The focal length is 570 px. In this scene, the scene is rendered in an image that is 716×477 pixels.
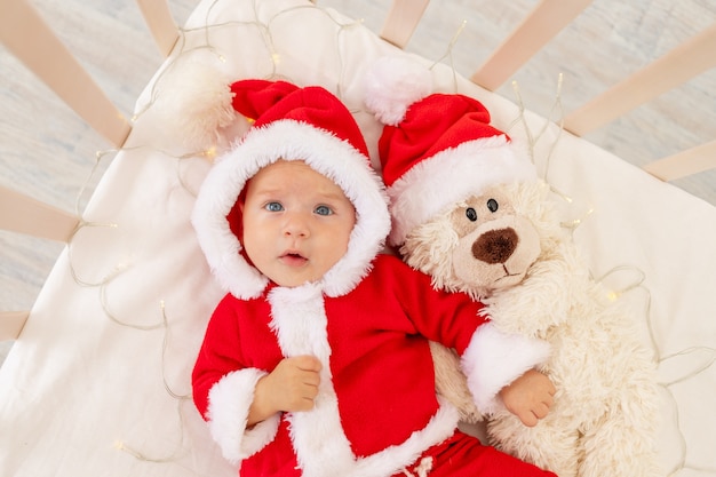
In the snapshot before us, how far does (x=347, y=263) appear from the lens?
74 centimetres

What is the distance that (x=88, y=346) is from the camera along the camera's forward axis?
2.61 ft

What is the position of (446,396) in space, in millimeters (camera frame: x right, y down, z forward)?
(123, 219, 788)

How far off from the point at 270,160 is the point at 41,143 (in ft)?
2.31

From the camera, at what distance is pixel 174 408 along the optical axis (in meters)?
0.79

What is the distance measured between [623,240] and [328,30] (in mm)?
591

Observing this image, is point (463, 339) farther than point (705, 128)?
No

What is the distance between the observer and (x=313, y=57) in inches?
36.2

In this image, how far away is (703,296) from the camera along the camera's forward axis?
2.96 feet

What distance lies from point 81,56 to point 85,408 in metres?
0.78

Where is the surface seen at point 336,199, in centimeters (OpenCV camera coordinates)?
(-3, -5, 73)

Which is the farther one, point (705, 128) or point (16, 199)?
point (705, 128)

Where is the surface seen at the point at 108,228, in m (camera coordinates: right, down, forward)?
(-0.37, -0.02, 0.83)

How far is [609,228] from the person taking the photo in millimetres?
921

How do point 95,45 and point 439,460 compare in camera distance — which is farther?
point 95,45

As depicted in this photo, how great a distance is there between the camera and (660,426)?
2.62ft

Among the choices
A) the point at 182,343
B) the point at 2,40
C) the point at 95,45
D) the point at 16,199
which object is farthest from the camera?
the point at 95,45

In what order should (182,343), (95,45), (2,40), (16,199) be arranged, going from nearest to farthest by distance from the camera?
1. (2,40)
2. (16,199)
3. (182,343)
4. (95,45)

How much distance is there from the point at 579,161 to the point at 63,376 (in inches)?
33.5

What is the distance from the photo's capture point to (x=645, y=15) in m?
1.33

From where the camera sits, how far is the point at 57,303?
2.64 ft

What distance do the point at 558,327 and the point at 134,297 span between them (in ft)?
1.96

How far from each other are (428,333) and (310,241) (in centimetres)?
22
